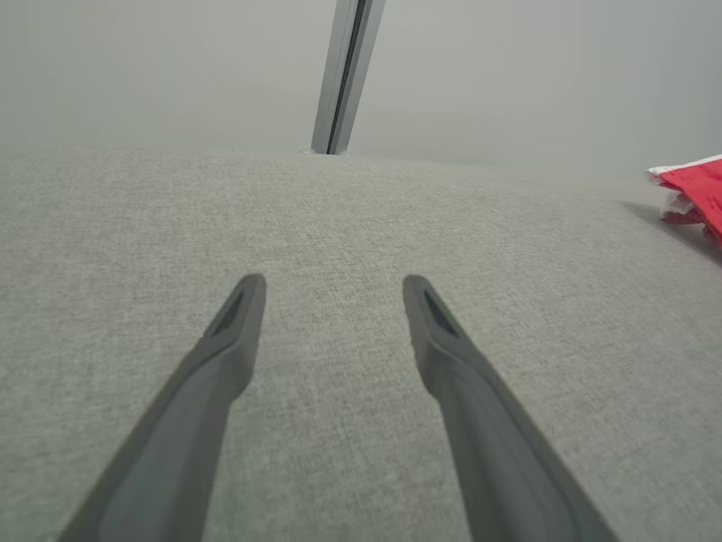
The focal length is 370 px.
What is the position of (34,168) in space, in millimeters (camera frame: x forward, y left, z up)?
(178, 169, 53)

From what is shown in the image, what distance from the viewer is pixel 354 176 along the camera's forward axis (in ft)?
0.824

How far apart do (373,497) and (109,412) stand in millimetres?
77

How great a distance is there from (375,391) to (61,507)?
0.089 meters

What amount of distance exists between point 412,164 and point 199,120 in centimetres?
36.2

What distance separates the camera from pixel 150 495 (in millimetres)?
53

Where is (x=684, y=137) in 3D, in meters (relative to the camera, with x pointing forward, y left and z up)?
(0.847, -0.755, 0.312)

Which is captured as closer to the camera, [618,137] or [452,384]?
[452,384]

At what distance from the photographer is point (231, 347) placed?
0.253 ft

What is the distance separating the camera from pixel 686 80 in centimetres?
73.3

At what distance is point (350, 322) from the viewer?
14.5 centimetres

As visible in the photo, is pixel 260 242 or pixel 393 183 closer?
pixel 260 242

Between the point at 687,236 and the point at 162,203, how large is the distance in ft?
1.333

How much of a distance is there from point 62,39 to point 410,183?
448 mm

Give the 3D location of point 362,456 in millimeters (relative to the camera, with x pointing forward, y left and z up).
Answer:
(109, -1, -54)

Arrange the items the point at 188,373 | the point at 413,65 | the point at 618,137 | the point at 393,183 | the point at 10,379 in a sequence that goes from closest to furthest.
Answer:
the point at 188,373 < the point at 10,379 < the point at 393,183 < the point at 413,65 < the point at 618,137

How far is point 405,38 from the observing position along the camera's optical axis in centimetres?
51.9

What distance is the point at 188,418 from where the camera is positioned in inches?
2.52

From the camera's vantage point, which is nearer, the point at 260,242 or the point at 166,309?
the point at 166,309

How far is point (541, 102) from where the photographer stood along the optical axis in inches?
26.27

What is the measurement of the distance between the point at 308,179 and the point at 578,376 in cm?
17.8

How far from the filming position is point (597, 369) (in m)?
0.160

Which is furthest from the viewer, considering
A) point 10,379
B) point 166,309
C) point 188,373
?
point 166,309
